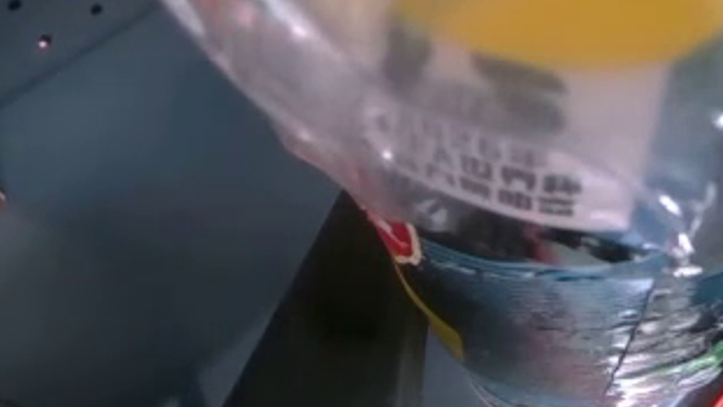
As the crow flies, the surface at [247, 129] to the surface at [256, 284] is 6.6 cm.
Seen from the camera, the surface at [256, 284] lies at a depth of 29.3 cm.
The surface at [103, 287] lies at roughly 29.8 cm from the camera.
From where the picture was taken, the surface at [5, 203] is about 31.6 cm away.
Taking depth into account, the surface at [163, 373] and the surface at [5, 203] are 9.4 cm apart.
In camera coordinates, the surface at [247, 129] has a depth of 32.0 cm.
From where the picture was taken, the surface at [242, 336] is about 28.7 cm away.
